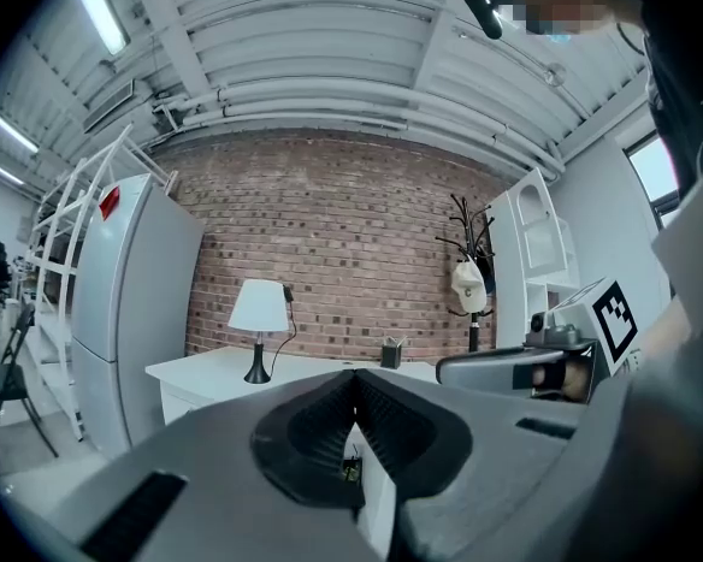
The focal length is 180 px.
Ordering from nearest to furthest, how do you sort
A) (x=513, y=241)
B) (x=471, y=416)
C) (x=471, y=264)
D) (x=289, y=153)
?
1. (x=471, y=416)
2. (x=471, y=264)
3. (x=513, y=241)
4. (x=289, y=153)

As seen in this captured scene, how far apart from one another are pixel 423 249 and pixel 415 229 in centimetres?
15.5

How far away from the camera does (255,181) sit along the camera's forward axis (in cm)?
117.2

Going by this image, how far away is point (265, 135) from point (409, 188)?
1.333m

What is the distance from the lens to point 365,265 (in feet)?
3.709

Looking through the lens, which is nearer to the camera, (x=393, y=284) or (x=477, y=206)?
(x=393, y=284)

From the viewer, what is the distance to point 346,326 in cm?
105.8

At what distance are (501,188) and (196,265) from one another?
106.08 inches

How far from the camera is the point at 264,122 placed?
124.2cm

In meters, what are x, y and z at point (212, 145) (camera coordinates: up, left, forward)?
(1.274, 1.296, 1.210)

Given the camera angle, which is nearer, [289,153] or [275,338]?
[275,338]

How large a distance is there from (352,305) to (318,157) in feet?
3.791

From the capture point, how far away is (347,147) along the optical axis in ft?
4.229

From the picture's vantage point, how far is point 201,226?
0.973 m

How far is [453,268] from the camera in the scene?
3.874ft

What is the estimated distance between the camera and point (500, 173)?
142.6 cm

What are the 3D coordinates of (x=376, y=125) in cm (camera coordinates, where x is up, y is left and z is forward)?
(141.0, -22.5, 134.9)

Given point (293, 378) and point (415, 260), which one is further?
point (415, 260)

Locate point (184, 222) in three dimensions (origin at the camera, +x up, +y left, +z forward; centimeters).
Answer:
(34.2, 96.4, 80.7)

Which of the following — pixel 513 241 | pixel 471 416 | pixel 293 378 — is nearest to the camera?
pixel 471 416

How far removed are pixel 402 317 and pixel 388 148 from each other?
1.362 metres

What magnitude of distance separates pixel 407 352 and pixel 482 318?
0.624 metres

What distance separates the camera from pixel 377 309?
42.93 inches
